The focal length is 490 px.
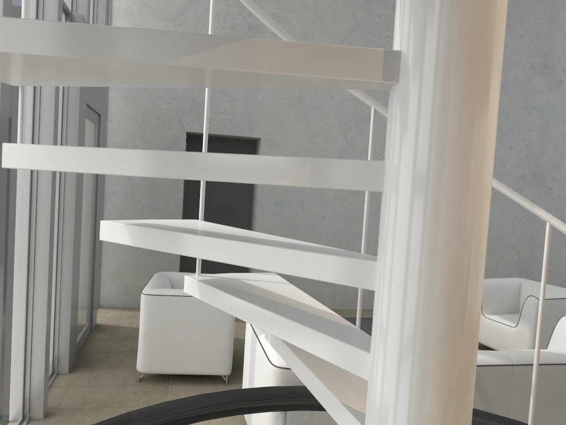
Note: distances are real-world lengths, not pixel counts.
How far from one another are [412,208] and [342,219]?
542 centimetres

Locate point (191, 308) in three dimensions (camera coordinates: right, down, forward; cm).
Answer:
(-68, 71, 364)

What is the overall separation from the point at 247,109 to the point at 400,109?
16.9 ft

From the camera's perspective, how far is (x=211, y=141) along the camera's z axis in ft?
20.3

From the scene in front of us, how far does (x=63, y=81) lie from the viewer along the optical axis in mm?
1091

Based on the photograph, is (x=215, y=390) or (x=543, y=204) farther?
(x=543, y=204)

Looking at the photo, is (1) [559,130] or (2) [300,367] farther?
(1) [559,130]

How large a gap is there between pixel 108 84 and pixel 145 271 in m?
4.94

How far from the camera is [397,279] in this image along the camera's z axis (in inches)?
35.0

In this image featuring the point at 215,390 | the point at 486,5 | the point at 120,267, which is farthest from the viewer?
the point at 120,267

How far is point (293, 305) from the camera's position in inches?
55.2

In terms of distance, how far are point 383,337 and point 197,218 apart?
5.45m

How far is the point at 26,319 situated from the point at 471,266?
9.42 feet

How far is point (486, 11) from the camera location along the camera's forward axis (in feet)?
2.74

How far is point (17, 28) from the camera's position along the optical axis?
846mm

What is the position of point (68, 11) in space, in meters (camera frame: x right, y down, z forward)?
(-1.55, -1.45, 3.54)

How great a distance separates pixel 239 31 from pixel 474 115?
543cm

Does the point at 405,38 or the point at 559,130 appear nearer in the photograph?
the point at 405,38

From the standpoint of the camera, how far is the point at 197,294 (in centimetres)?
166

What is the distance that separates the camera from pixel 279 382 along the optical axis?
7.62ft

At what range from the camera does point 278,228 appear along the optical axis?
240 inches

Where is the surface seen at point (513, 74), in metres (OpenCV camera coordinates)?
(3.11, -1.87, 6.63)

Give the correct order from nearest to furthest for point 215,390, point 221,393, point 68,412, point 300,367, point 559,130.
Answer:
point 300,367 → point 221,393 → point 68,412 → point 215,390 → point 559,130
